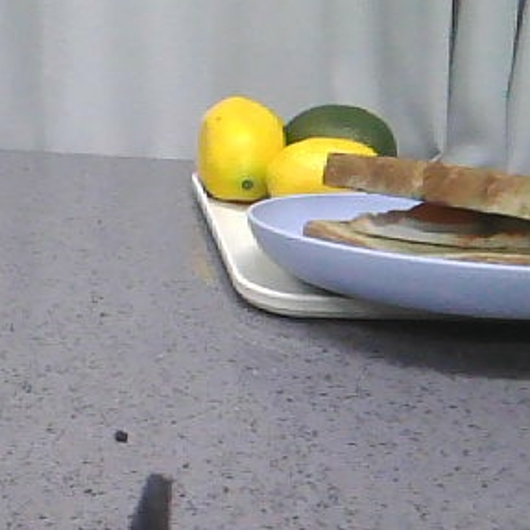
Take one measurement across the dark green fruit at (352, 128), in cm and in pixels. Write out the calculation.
Physical size ~ 7.2 cm
Edge pixels: (289, 120), (392, 134)
Size in the image = sqrt((392 - 289)**2 + (134 - 120)**2) = 104 px
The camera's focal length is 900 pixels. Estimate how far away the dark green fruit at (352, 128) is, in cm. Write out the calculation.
Depth = focal length * physical size / size in the image = 900 * 7.2 / 104 = 62.3 cm
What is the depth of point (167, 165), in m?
0.761
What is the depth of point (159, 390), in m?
0.392
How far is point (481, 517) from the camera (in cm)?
32.1
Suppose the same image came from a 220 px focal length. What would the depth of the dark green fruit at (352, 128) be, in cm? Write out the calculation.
Depth = focal length * physical size / size in the image = 220 * 7.2 / 104 = 15.2 cm
